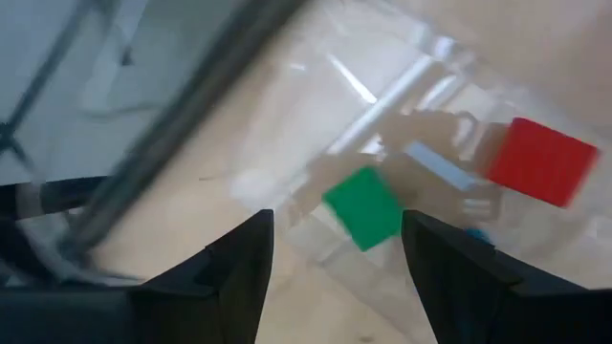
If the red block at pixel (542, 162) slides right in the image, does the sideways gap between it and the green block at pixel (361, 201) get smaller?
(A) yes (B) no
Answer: B
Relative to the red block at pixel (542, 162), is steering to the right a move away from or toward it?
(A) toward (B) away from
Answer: A
